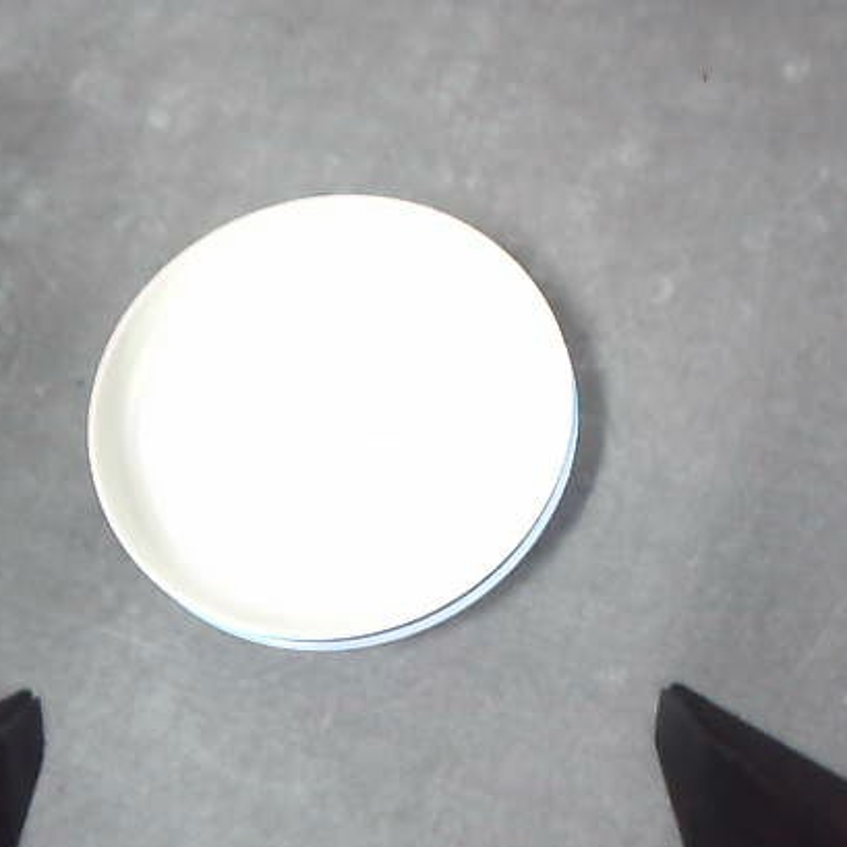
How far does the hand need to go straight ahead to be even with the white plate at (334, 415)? 29.8 centimetres.
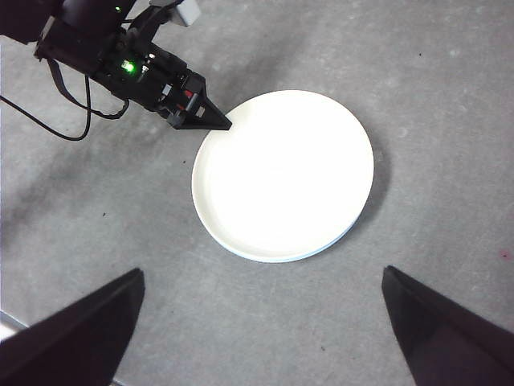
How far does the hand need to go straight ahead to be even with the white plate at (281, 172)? 31.0 centimetres.
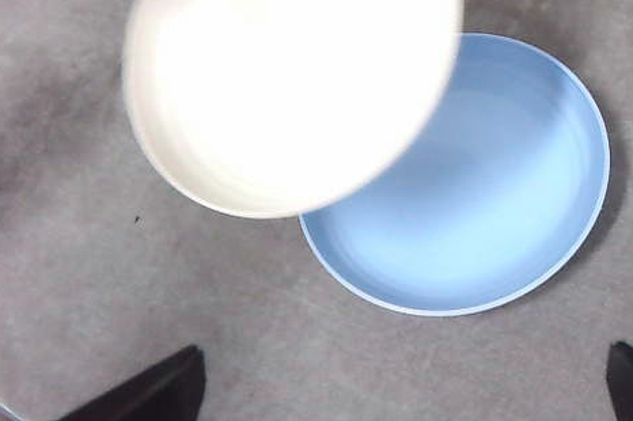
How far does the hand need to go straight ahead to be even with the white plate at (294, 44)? 24.5 centimetres.
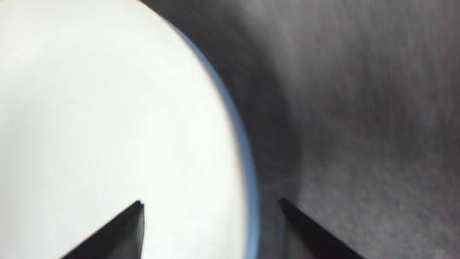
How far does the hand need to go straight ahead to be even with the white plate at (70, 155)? 8.9 centimetres.
